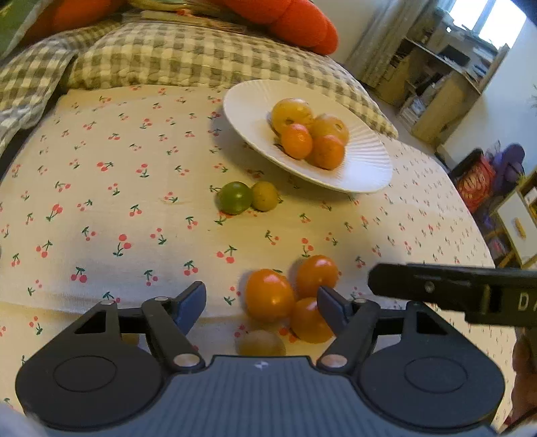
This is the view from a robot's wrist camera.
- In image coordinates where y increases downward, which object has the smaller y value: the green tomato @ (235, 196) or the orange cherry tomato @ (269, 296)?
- the green tomato
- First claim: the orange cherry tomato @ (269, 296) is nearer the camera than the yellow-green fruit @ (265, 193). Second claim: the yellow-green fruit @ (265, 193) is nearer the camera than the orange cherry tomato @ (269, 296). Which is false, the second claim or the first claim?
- the second claim
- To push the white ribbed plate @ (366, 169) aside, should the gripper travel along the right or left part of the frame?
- right
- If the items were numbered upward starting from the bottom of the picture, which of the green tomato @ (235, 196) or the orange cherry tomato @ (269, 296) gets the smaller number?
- the orange cherry tomato
